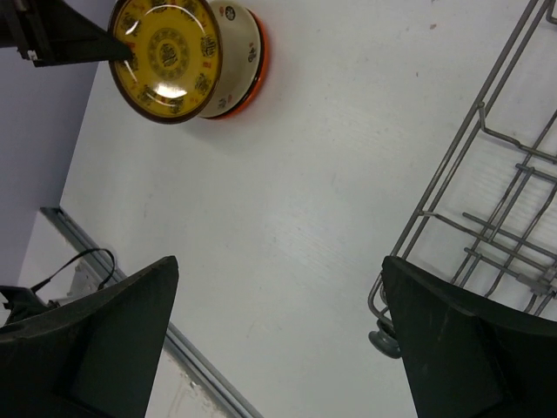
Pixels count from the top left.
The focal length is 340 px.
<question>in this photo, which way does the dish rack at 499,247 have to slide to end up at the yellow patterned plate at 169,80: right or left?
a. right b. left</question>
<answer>b</answer>
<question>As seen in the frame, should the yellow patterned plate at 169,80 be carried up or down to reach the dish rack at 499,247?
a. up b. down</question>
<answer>b</answer>
